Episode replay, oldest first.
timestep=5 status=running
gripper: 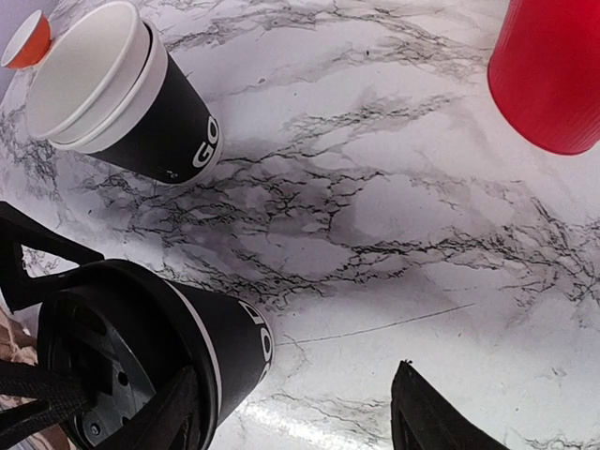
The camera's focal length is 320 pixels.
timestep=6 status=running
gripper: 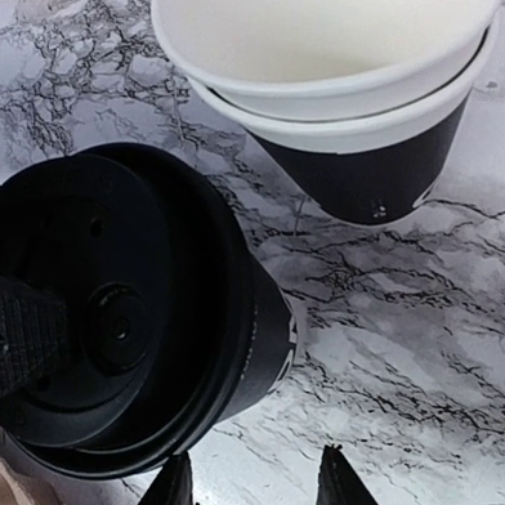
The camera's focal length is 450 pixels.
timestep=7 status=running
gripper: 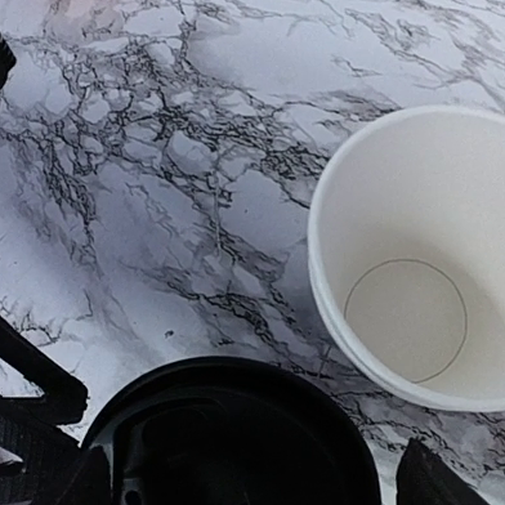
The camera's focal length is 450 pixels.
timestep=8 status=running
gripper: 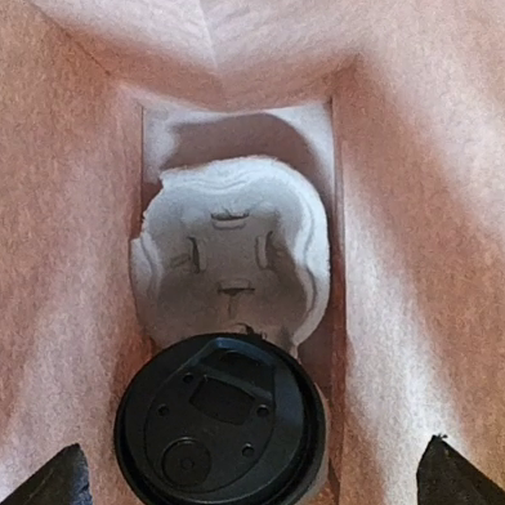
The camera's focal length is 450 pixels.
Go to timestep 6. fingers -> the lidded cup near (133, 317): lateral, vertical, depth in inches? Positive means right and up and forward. -1.0, +1.4, +0.5
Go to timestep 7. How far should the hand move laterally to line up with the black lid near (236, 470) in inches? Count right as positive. -0.2
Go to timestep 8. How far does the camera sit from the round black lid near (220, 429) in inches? 6.3
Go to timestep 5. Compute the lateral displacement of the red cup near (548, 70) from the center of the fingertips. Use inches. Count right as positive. +5.4
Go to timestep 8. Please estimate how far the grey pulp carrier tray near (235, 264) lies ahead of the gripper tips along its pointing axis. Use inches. 6.2
